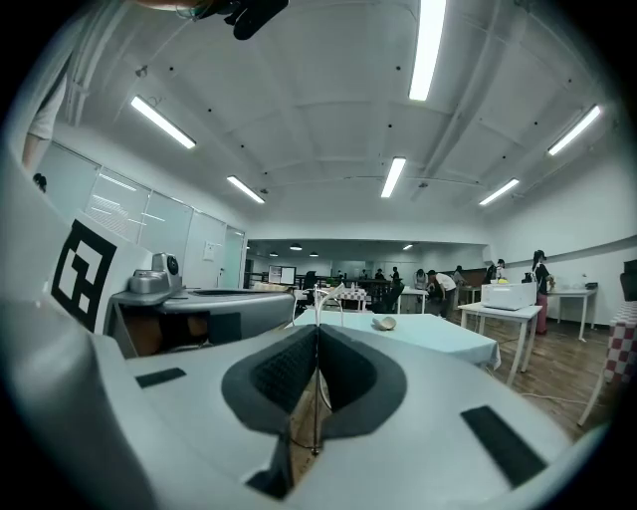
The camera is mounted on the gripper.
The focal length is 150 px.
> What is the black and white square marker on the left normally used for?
Helping cameras track position
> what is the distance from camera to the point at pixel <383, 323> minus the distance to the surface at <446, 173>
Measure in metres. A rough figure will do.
-1.7 m.
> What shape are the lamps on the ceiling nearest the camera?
Long, thin rectangles
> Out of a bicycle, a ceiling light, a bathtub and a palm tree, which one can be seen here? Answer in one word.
Light
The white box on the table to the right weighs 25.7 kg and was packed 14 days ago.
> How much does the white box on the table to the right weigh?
The white box weighs 25.7 kg.
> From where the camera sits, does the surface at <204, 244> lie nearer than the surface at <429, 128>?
No.
